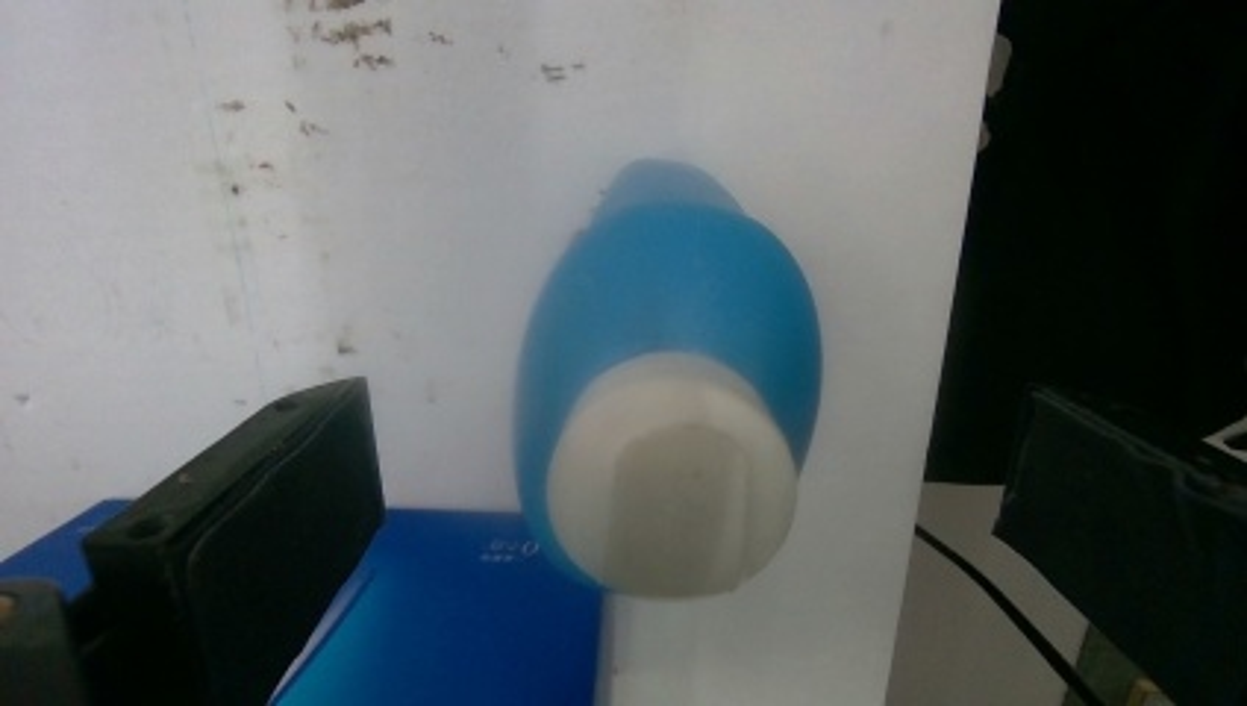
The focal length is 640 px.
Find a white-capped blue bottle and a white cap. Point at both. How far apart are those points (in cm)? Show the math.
White-capped blue bottle: at (672, 351), depth: about 8.9 cm
White cap: at (672, 469), depth: about 7.7 cm
Difference across the image: about 1.4 cm
Depth difference = 8.9 - 7.7 = 1.2 cm
Total distance = sqrt(difference across the image^2 + depth difference^2) = sqrt(1.4^2 + 1.2^2) = 1.8 cm
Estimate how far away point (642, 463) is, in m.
0.077
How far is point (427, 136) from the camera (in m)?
0.248
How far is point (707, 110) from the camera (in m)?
0.242
